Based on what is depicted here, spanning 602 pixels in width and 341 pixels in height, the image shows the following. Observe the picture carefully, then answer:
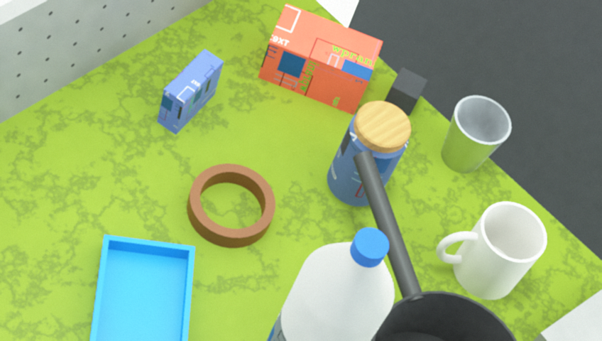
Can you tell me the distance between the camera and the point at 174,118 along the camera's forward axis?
1307mm

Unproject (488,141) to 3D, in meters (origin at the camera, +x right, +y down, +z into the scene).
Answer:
(0.235, -0.037, 1.392)

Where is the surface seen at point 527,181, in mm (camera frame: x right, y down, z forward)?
(380, 18, 1865)

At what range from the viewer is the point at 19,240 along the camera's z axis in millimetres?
1206

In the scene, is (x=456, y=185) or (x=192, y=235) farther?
(x=456, y=185)

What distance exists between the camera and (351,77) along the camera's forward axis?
1.354 m

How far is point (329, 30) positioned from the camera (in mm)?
1381

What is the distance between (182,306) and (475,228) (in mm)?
341

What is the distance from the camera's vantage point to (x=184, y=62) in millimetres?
1393

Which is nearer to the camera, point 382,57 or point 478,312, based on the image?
point 478,312

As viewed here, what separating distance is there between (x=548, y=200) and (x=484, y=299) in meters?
0.593

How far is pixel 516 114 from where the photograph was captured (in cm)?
180.2

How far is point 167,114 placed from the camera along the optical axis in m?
1.310

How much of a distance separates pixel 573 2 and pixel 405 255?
60.1 cm

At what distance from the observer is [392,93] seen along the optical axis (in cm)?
141.0

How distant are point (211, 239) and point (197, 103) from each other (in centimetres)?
17.7

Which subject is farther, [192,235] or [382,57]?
[382,57]

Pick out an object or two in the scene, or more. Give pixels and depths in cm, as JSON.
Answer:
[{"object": "bottle", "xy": [339, 293], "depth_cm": 95.8}, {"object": "box", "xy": [189, 91], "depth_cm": 128.5}]
